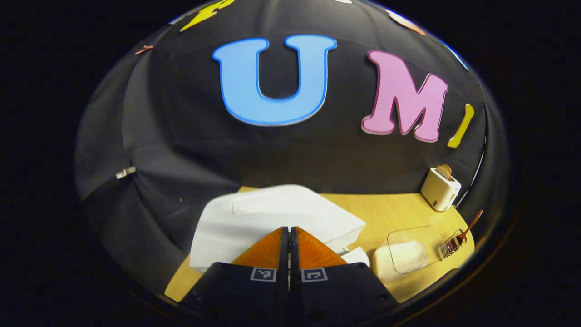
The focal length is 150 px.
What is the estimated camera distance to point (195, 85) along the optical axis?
12.56 inches

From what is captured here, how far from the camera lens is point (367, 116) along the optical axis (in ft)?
1.153

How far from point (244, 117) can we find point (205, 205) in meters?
0.526

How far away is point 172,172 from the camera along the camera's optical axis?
18.66 inches

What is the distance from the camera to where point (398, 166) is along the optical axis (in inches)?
17.76

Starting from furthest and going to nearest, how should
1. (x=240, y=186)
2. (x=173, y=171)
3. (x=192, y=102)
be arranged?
(x=240, y=186), (x=173, y=171), (x=192, y=102)

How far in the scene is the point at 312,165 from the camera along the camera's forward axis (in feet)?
1.624

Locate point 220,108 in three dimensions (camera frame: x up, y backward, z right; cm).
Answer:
(20.0, -37.0, -21.1)

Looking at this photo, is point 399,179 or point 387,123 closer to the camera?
point 387,123

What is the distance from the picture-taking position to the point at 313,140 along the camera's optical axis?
0.424 m

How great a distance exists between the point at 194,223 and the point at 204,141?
48.3 cm

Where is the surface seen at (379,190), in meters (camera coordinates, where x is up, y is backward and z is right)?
(-0.115, -0.550, 0.392)

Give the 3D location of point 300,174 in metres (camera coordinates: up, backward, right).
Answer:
(-0.031, -0.530, 0.034)

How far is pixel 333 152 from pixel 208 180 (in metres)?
0.539

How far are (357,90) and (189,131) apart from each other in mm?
567

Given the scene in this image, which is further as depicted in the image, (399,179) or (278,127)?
(399,179)

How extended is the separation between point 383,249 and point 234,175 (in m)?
0.629

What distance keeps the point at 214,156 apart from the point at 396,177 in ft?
2.434

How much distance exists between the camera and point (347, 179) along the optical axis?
0.527 meters

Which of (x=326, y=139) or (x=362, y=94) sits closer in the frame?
(x=362, y=94)

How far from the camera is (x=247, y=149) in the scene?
467 millimetres

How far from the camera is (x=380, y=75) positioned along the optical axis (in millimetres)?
259

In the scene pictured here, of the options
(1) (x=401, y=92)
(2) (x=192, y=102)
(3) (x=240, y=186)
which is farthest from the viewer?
(3) (x=240, y=186)
